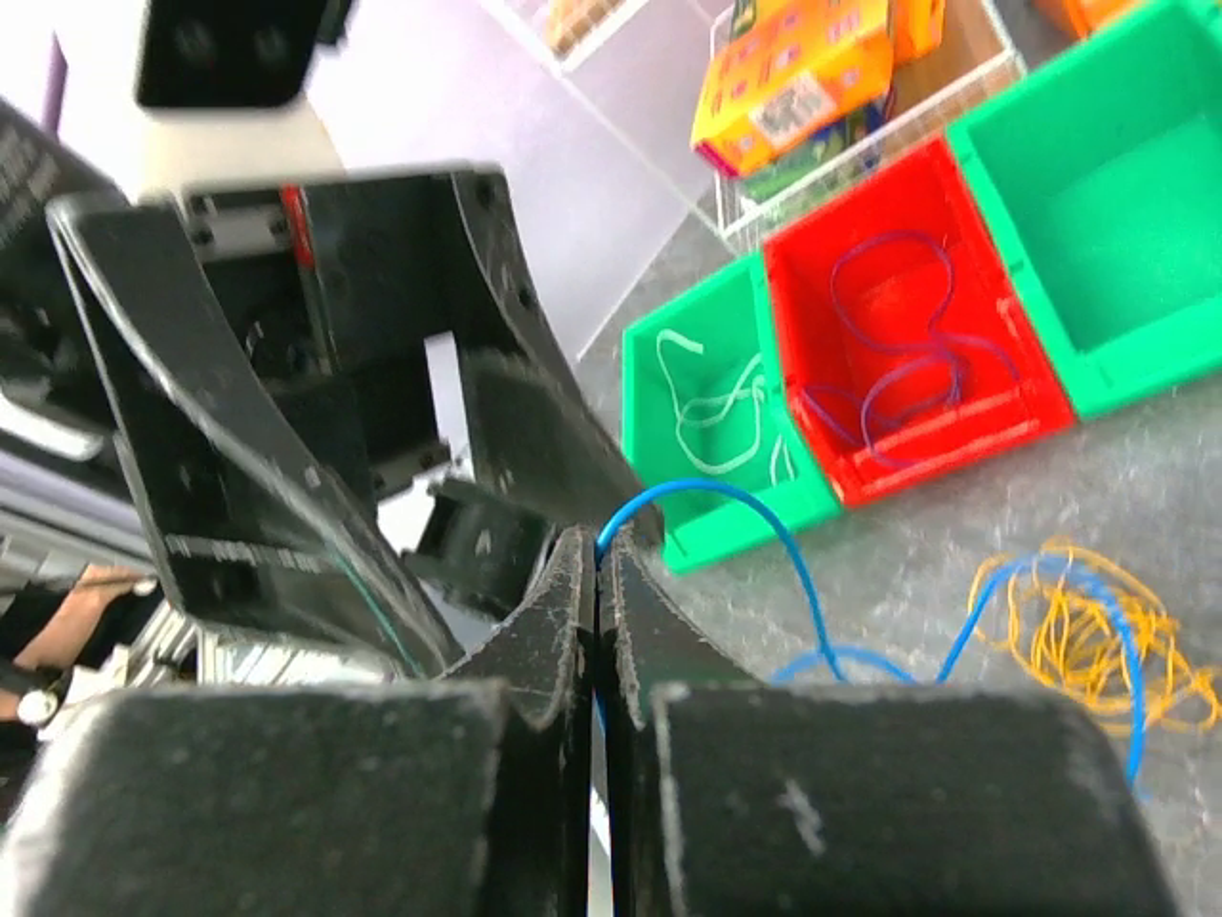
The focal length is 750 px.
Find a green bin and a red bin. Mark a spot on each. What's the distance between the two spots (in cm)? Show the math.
Green bin: pixel (1093, 161), depth ≈ 41.8 cm
Red bin: pixel (919, 373), depth ≈ 44.4 cm
Offset in the image plane ≈ 14.7 cm
Depth offset = 44.4 - 41.8 = 2.6 cm
Total distance = √(offset in the image plane² + depth offset²) = √(14.7² + 2.6²) = 14.9 cm
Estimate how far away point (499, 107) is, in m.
0.676
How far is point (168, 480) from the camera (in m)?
0.170
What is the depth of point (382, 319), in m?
0.207
